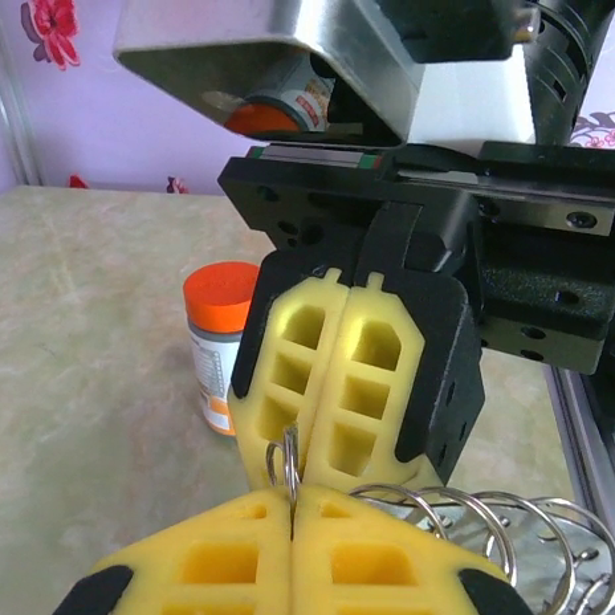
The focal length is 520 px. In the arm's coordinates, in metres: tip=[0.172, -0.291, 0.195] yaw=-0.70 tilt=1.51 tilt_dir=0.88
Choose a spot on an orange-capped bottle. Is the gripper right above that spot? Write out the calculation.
Orange-capped bottle: pixel (220, 343)
Where the gripper would land: below the image
Gap right in the image: about -0.048 m
Gap up in the image: about 0.180 m
Image right, in the arm's axes = (cos(yaw), sin(yaw)) = (cos(-0.70), sin(-0.70)) = (0.765, -0.644)
Image up, in the arm's axes = (-sin(yaw), cos(yaw)) = (0.644, 0.765)
Move = gap right * image right + gap up * image up = -0.048 * (0.765, -0.644) + 0.180 * (0.644, 0.765) = (0.079, 0.169) m
New position = tip + move = (0.172, -0.291) + (0.079, 0.169) = (0.251, -0.122) m
Length of the move = sqrt(0.079^2 + 0.169^2) = 0.187 m
Lined up (within 0.02 m)? 0.187 >= 0.02, so no
